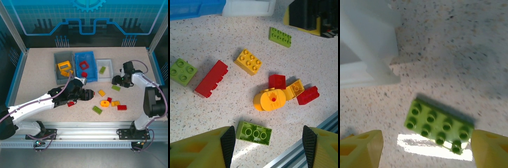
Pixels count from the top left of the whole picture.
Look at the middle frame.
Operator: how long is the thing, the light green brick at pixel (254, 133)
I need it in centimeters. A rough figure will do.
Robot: 7
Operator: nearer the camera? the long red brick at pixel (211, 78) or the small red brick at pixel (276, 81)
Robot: long red brick
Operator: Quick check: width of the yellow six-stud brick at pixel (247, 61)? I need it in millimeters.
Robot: 47
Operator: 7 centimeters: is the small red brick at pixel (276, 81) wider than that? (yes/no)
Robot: no
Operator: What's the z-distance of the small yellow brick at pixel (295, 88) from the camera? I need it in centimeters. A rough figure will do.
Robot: 33
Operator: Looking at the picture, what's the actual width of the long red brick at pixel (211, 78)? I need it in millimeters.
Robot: 20
